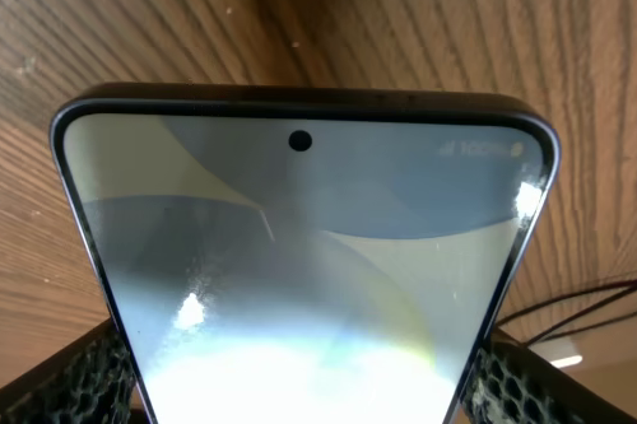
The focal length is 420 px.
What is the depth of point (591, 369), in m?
0.79
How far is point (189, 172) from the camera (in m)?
0.07
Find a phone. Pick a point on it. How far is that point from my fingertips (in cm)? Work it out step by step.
Where the fingertips would meet: at (304, 342), depth: about 9.5 cm
Phone: at (305, 219), depth: about 6.8 cm
Ahead = object depth - fingertip depth = 6.8 - 9.5 = -2.7 cm
Right of the fingertips: about 0.0 cm
Down from the fingertips: about -3.0 cm
Straight-line distance = sqrt(ahead^2 + right^2 + down^2) = sqrt((-2.7)^2 + 0.0^2 + (-3.0)^2) = 4.0 cm
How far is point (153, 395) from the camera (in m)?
0.10
